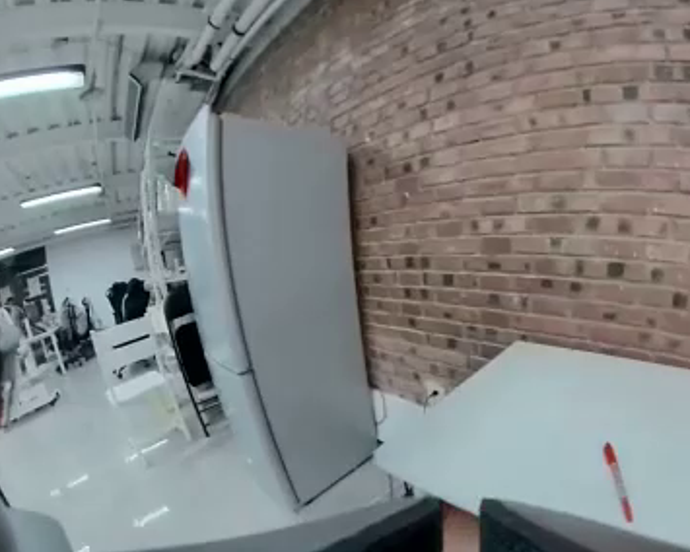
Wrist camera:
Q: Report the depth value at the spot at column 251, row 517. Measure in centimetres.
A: Around 111.7 cm
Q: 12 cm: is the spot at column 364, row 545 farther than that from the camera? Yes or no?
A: No
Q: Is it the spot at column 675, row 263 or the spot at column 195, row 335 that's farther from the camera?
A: The spot at column 195, row 335
